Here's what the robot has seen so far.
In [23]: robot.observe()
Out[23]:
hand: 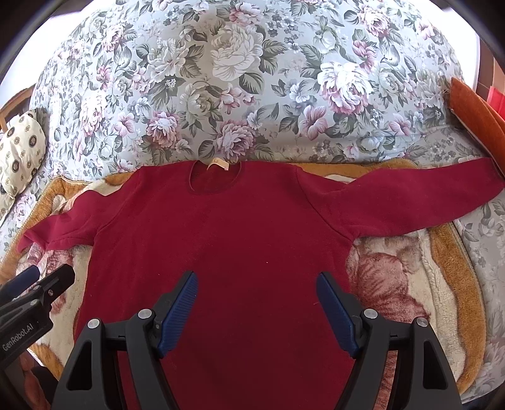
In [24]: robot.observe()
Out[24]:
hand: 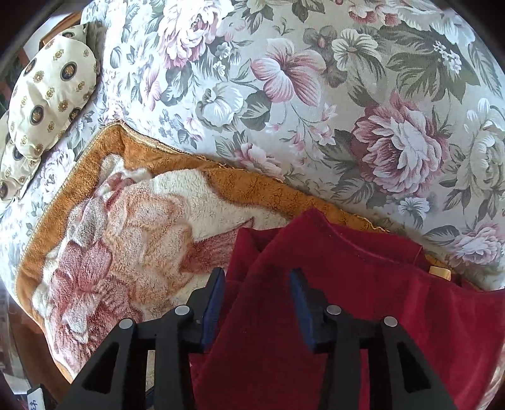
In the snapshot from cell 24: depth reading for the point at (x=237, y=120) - 7.0 inches
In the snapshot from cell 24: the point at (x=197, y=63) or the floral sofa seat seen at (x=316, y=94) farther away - the point at (x=197, y=63)
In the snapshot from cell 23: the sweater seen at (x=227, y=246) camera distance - 8.9 inches
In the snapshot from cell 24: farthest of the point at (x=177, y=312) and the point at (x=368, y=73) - the point at (x=368, y=73)
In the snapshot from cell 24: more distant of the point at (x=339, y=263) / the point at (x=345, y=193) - the point at (x=345, y=193)
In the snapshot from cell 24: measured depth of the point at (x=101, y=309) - 5.4 inches
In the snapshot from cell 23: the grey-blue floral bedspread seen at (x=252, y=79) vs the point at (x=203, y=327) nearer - the point at (x=203, y=327)
